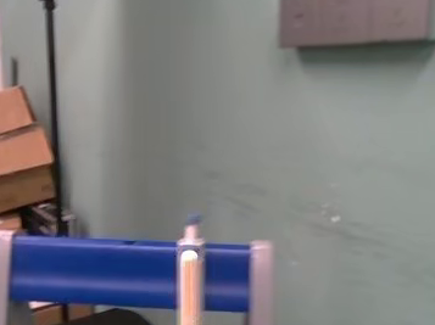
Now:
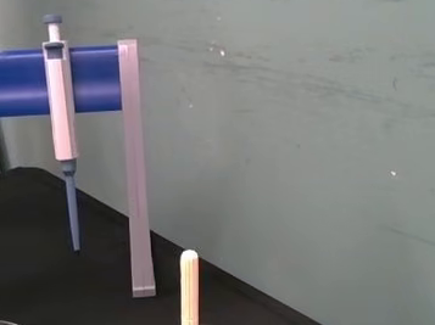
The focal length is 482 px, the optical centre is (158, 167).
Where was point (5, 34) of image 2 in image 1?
[107, 153]
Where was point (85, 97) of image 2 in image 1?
[214, 296]
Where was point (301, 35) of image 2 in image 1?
[428, 220]
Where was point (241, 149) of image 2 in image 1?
[350, 319]
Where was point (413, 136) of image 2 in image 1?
out of view
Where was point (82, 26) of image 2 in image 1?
[186, 162]
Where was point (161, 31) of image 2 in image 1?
[269, 183]
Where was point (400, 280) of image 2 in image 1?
out of view
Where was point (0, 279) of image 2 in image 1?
out of view
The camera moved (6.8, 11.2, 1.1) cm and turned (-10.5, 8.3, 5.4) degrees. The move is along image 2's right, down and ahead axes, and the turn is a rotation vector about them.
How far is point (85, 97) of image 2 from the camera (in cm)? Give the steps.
Same point in image 1: (214, 296)
Lens distortion: small
Without the rotation = (214, 296) rotated by (10.5, -8.3, -5.4) degrees = (151, 202)
Parallax in y = 202 - 97 = 105 px
Pixels from centre = 202 - 167 = 35 px
Depth = (focal length × move down - pixels from centre × move ahead) / parallax = (482 × 11.2 - 35 × 1.1) / 105 = (5398.4 - 38.5) / 105 = 5359.9 / 105 = 51.0 cm
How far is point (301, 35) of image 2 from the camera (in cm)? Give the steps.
Same point in image 1: (428, 220)
Lens distortion: small
Without the rotation = (428, 220) rotated by (10.5, -8.3, -5.4) degrees = (342, 110)
Parallax in y = 110 - 35 = 75 px
Pixels from centre = 110 - 167 = -57 px
Depth = (focal length × move down - pixels from centre × move ahead) / parallax = (482 × 11.2 - (-57) × 1.1) / 75 = (5398.4 - (-62.7)) / 75 = 5461.1 / 75 = 72.8 cm
